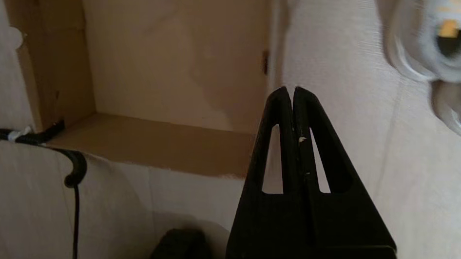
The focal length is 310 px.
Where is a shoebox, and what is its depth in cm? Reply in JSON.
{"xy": [141, 7], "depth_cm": 47.3}
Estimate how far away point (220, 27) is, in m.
0.466
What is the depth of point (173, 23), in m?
0.474
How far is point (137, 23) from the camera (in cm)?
48.3
